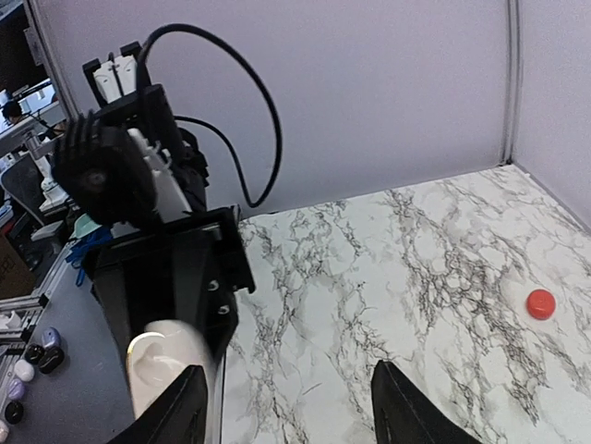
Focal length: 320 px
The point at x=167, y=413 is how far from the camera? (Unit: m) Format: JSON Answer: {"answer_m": 0.06}
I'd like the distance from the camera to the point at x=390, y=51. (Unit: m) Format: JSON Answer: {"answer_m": 0.58}
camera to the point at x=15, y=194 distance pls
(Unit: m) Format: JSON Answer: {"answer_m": 1.25}
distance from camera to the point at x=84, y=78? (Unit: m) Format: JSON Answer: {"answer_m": 0.55}
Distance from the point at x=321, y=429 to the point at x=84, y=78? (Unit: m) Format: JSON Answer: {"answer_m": 0.78}
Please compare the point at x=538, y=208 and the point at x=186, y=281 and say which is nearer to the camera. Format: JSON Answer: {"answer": "point at x=186, y=281"}
